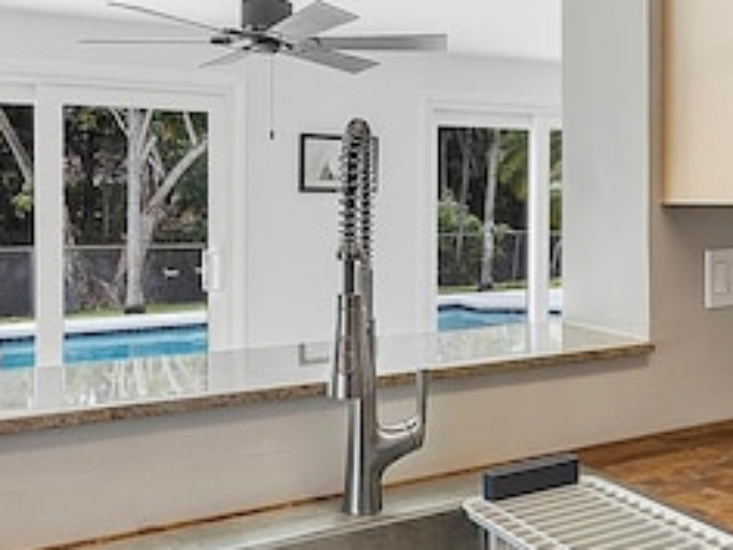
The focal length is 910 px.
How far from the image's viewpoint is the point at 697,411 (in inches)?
68.9

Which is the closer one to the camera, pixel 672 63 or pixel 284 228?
pixel 672 63

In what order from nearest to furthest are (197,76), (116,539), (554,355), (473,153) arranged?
(116,539) → (554,355) → (197,76) → (473,153)

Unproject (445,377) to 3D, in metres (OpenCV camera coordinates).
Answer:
(0.13, 0.16, 1.48)

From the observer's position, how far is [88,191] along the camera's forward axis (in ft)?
15.9

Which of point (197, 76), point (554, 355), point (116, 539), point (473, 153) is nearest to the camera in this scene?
point (116, 539)

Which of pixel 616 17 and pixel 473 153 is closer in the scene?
pixel 616 17

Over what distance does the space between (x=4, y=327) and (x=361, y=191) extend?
12.8 ft

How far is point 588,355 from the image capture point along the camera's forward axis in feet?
5.25

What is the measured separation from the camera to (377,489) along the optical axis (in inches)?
52.2

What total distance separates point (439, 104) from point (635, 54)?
4.05 m

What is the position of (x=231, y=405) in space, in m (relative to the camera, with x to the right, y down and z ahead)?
(-0.19, 0.18, 1.34)

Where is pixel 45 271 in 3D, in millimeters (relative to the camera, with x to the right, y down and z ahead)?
(-1599, -33, 4773)

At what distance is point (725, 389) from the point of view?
1.78m

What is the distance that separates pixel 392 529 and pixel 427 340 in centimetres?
48

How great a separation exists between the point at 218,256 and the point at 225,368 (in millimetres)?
3698

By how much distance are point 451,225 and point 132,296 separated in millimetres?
2022

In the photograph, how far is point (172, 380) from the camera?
140cm

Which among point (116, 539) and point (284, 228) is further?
point (284, 228)

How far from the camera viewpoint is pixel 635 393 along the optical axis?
167cm

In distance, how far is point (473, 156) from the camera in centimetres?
589

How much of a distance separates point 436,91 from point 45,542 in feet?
15.4

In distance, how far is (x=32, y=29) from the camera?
4.63 meters
